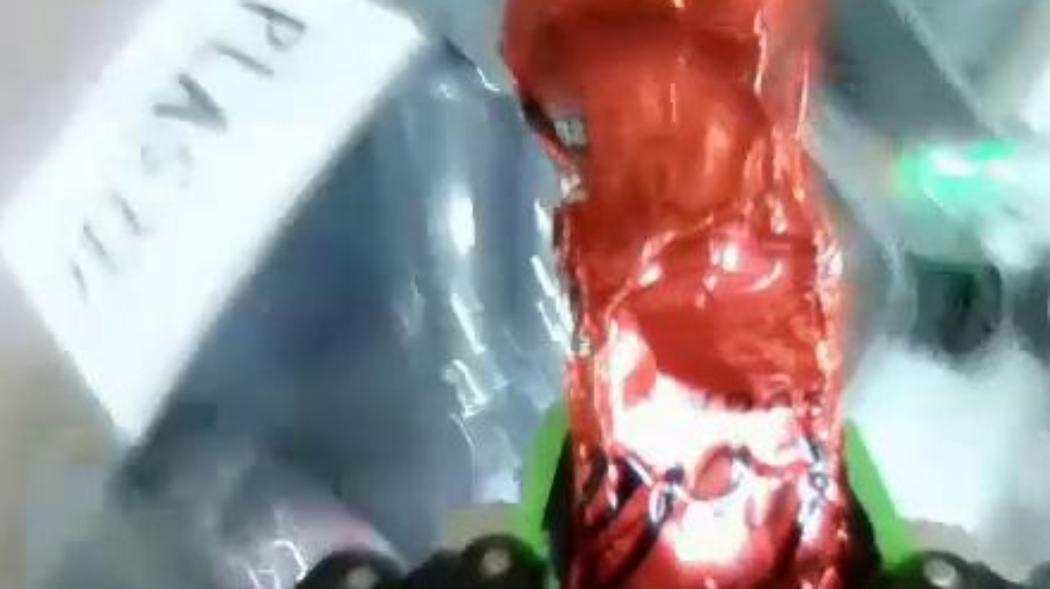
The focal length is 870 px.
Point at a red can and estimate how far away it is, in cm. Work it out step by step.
Pixel: (698, 356)
Edges: (573, 351), (840, 337)
Size in pixels = √((840 − 573)² + (351 − 337)²) = 267 px
Physical size ≈ 3.9 cm
Distance = focal length × physical size / size in pixels = 870 × 3.9 / 267 = 12.7 cm
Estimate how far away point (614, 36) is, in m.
0.118
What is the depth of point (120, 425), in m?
0.181
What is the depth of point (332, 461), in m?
0.306
